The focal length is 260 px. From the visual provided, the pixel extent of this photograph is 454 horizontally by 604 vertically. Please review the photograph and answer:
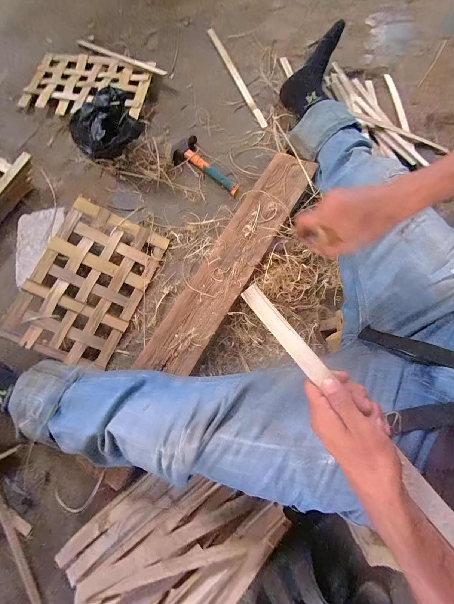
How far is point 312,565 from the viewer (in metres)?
0.448

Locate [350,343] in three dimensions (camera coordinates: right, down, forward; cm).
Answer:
(19.8, 6.7, 41.2)

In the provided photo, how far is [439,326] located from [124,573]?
66.2cm

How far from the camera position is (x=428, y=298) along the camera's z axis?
1.265ft

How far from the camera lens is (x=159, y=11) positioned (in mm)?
817

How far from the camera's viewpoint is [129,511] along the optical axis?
0.489 metres

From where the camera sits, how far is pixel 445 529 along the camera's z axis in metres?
0.239

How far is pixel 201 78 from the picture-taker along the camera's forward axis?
0.764 meters

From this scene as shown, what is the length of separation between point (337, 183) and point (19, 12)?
1.249 meters

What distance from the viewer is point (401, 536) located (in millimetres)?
211

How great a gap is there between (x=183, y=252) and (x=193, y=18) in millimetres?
798

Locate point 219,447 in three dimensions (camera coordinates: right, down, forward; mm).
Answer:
(-10, 199, 349)

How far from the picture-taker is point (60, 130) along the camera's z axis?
711 mm

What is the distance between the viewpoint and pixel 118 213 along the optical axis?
664 mm

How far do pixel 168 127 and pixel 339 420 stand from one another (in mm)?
824

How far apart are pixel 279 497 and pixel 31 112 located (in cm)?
107.0

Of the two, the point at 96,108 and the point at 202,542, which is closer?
the point at 202,542

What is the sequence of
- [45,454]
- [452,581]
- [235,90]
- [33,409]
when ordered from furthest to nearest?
1. [235,90]
2. [45,454]
3. [33,409]
4. [452,581]

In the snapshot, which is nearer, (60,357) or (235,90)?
(60,357)

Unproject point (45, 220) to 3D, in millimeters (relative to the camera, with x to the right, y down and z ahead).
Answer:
(-412, -185, 582)

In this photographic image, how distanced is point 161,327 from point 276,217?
1.196 feet

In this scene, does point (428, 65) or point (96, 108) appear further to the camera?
point (428, 65)

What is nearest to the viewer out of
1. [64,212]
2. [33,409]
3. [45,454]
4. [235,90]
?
[33,409]
